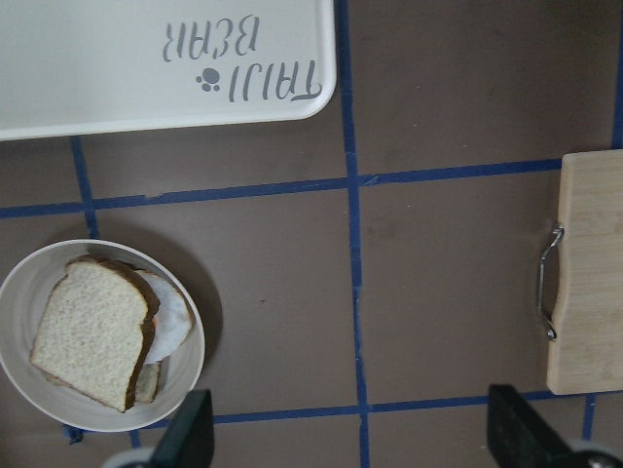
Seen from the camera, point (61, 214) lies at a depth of 42.1 cm.
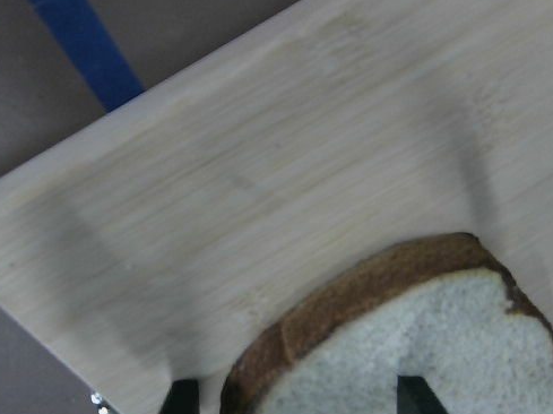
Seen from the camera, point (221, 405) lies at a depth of 15.2 cm.
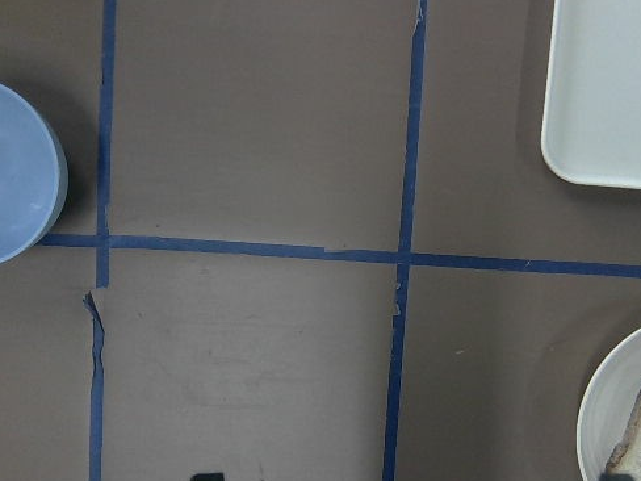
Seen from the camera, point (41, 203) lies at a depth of 48.8 cm.
